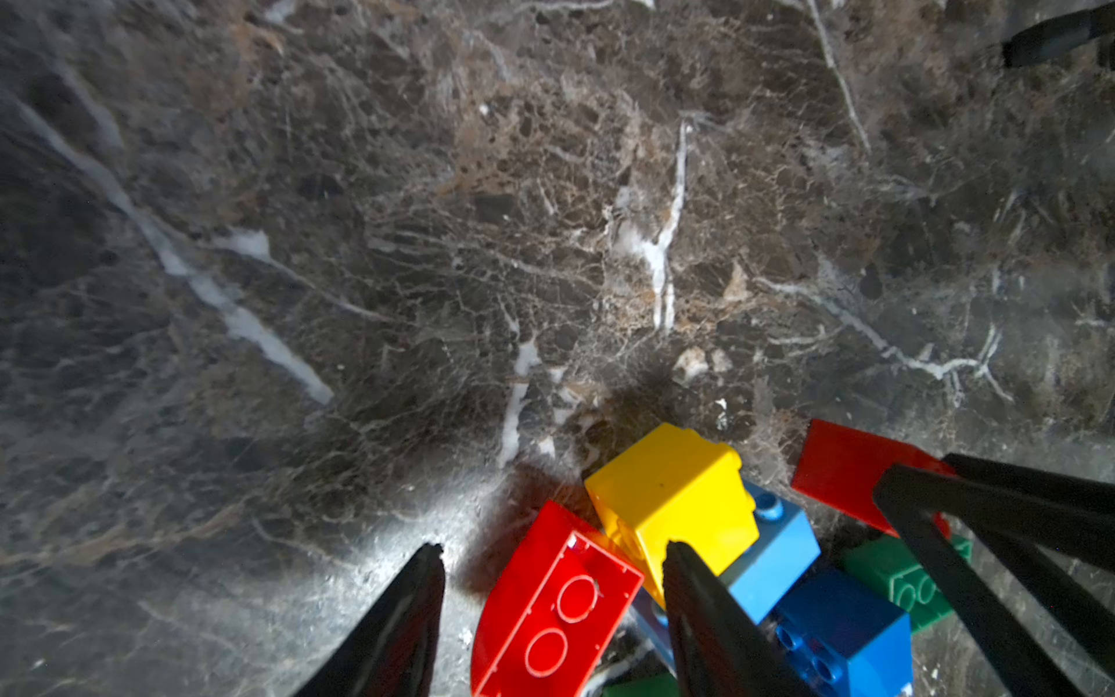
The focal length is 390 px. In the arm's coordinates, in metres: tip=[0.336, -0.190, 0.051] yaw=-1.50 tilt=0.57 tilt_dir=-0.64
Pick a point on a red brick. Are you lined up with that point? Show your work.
Red brick: at (554, 603)
Going straight down, the gripper lands at: (507, 499)
Offset right in the image ≈ 0.008 m
Offset up in the image ≈ -0.022 m
Image right, in the arm's axes = (cos(yaw), sin(yaw)) = (cos(-1.50), sin(-1.50)) = (0.071, -0.997)
Image up, in the arm's axes = (-sin(yaw), cos(yaw)) = (0.997, 0.071)
Move = offset right × image right + offset up × image up = 0.008 × (0.071, -0.997) + (-0.022) × (0.997, 0.071) = (-0.021, -0.010) m
Target = tip + move = (0.336, -0.190) + (-0.021, -0.010) = (0.315, -0.200) m
Distance to move = √((-0.021)² + (-0.010)²) = 0.023 m
Lined up (within 0.02 m)? 0.023 ≥ 0.02, so no
